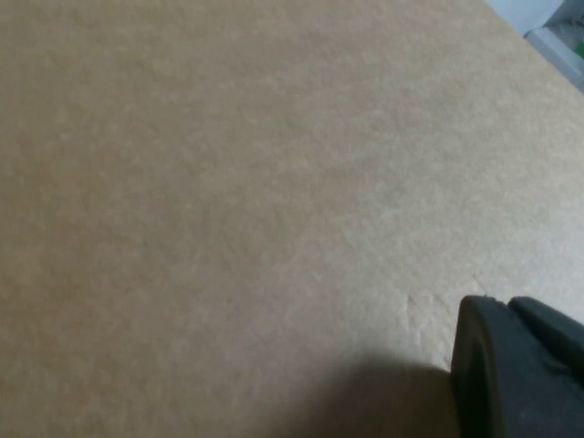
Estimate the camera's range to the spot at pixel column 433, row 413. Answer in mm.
120
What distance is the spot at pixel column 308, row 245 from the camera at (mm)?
134
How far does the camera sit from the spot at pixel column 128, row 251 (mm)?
120
